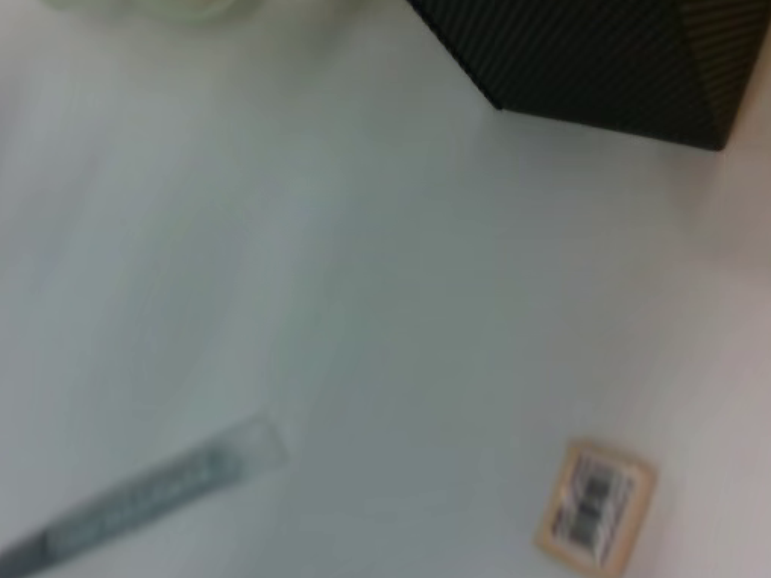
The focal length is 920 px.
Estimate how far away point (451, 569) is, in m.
0.272
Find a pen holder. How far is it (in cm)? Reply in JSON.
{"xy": [572, 31], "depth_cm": 21.8}
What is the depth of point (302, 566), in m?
0.296
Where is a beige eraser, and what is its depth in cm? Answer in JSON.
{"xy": [594, 510], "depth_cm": 24.6}
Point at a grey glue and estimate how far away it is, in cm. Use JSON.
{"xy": [126, 499], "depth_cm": 32.3}
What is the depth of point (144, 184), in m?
0.361
